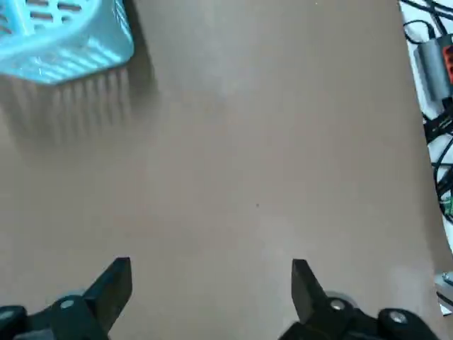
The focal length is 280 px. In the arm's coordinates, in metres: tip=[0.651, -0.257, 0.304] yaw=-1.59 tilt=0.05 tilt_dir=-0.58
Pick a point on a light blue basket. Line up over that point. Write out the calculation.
Light blue basket: pixel (55, 42)
Spot straight below the gripper: (220, 189)
Gap right in the image ≈ -0.155 m
Gap up in the image ≈ 0.168 m
Image right, in the arm's axes = (cos(yaw), sin(yaw)) = (cos(-1.59), sin(-1.59)) = (-0.019, -1.000)
Image up, in the arm's axes = (-sin(yaw), cos(yaw)) = (1.000, -0.019)
Move = gap right × image right + gap up × image up = -0.155 × (-0.019, -1.000) + 0.168 × (1.000, -0.019) = (0.171, 0.152) m
Target = tip + move = (0.651, -0.257) + (0.171, 0.152) = (0.822, -0.105) m
Distance to move = √(0.171² + 0.152²) = 0.229 m
Lined up already (within 0.02 m)? 0.229 ≥ 0.02, so no
